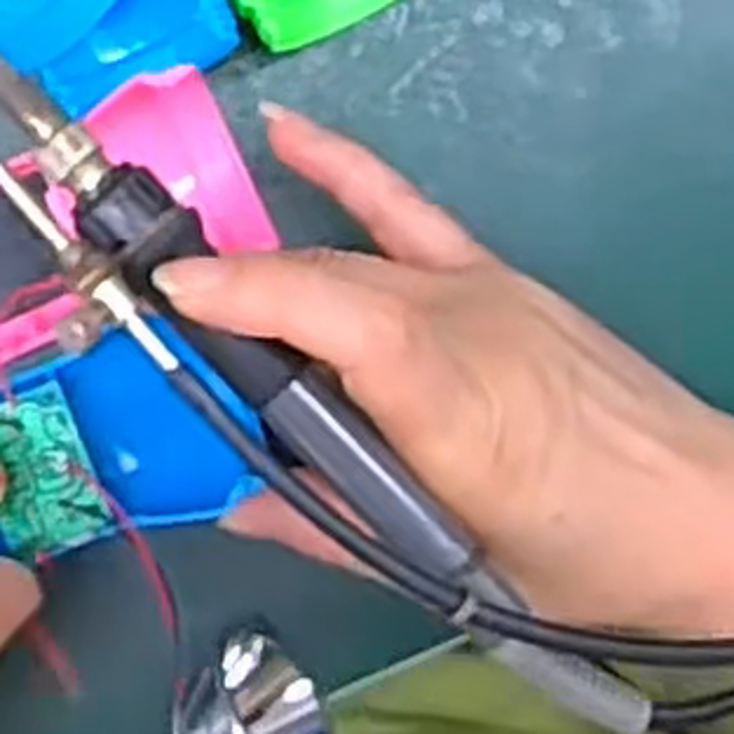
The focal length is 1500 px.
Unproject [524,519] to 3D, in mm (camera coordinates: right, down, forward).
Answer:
(30, 29, 309)

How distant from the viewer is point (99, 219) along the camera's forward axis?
0.289 metres

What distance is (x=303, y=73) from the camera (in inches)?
14.77

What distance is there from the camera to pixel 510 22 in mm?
379

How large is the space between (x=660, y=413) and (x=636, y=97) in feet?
0.321

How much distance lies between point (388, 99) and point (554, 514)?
12.0 cm

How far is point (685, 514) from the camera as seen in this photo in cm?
32.8

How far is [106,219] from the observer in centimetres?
28.9

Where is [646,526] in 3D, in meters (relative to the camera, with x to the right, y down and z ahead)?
(0.056, 0.032, 0.324)

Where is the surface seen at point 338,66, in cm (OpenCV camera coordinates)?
(-0.7, -7.6, 37.6)

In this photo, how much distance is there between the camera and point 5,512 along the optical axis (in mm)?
348

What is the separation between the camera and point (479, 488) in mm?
301

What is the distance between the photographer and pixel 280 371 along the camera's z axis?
0.961ft

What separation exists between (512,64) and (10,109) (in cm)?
14.4

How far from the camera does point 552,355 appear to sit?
31.5cm

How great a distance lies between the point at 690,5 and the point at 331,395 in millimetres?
161
